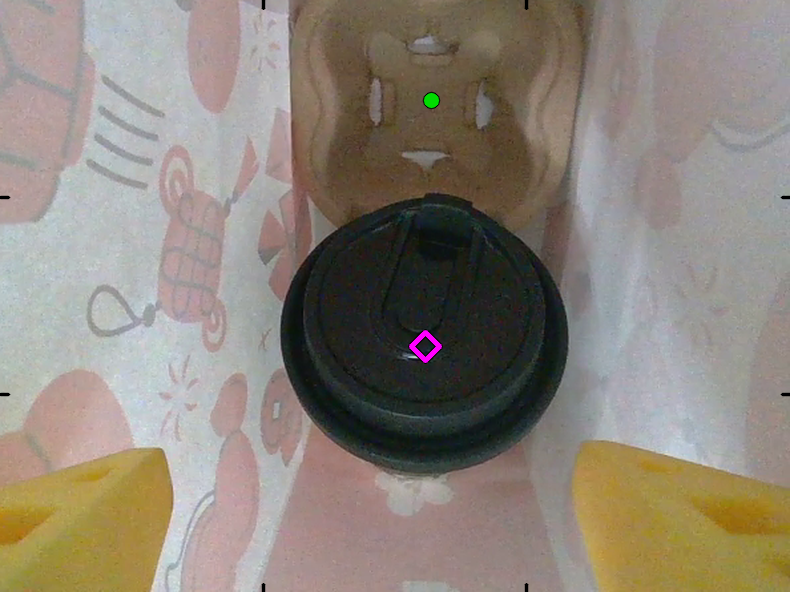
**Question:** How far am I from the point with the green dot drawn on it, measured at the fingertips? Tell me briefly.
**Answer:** The gap is 175 mm.

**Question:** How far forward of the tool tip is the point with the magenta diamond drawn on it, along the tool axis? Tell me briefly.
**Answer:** Around 57 mm to go.

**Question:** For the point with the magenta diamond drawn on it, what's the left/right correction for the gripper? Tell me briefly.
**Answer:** I'd say 16 mm right.

